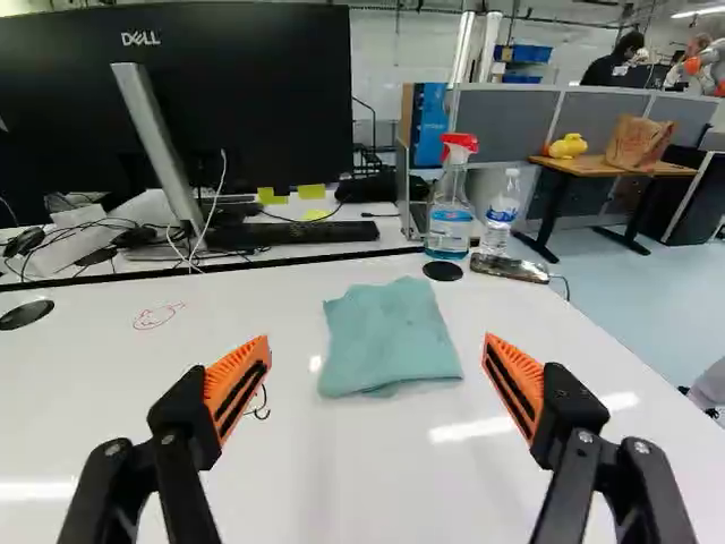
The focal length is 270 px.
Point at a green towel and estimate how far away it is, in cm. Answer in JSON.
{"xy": [391, 333], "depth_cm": 40.6}
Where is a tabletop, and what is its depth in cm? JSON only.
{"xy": [329, 475], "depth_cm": 27.2}
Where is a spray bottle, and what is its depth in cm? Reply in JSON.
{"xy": [451, 204], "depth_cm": 59.2}
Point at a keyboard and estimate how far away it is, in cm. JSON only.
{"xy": [297, 234], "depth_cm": 71.5}
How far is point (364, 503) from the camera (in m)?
0.251
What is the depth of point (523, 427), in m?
0.131
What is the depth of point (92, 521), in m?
0.077
